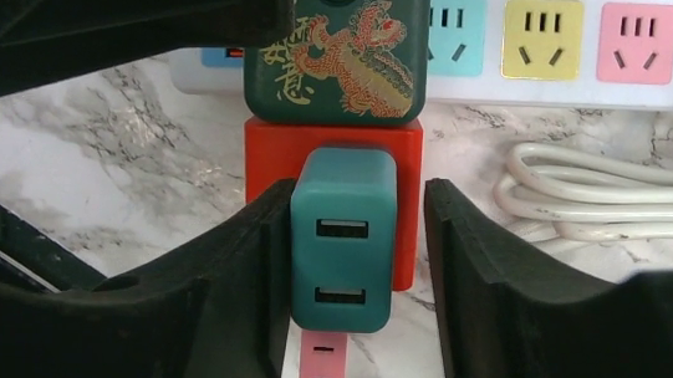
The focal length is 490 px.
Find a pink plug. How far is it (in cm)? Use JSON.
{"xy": [324, 348], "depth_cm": 17.0}
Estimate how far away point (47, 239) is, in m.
0.233
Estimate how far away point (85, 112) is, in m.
0.231
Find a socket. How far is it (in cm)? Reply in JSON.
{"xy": [543, 37], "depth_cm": 20.7}
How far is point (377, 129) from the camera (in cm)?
15.6
